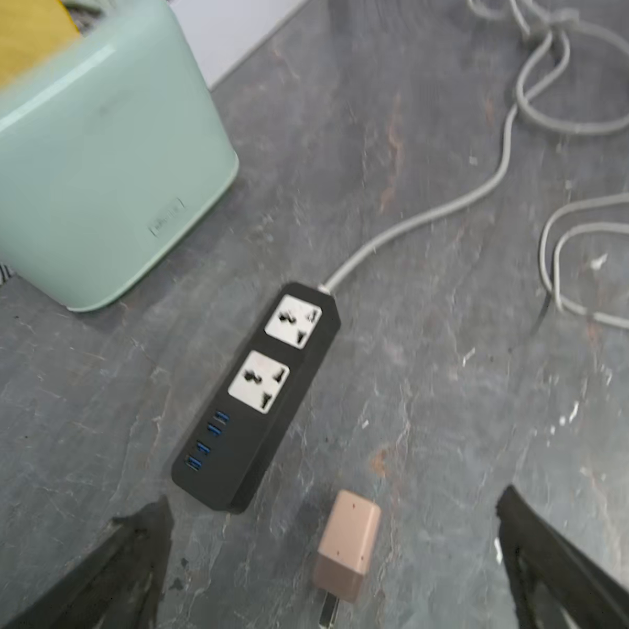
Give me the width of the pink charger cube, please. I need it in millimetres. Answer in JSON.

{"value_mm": 28}

